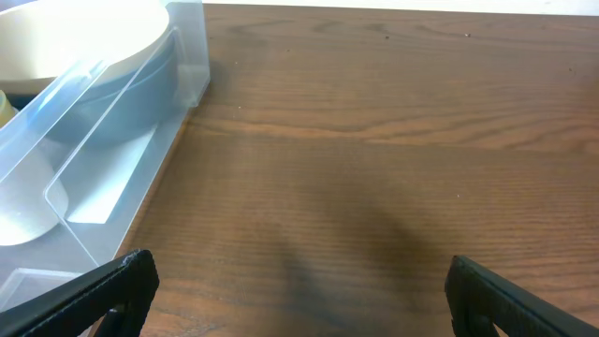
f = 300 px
[INFO] lens-to-surface at x=366, y=63 distance: 42.0 cm.
[INFO] which farther the surface at x=37, y=58 vs the surface at x=92, y=155: The surface at x=37, y=58.
[INFO] farther of the surface at x=492, y=132 and the surface at x=207, y=19: The surface at x=207, y=19.
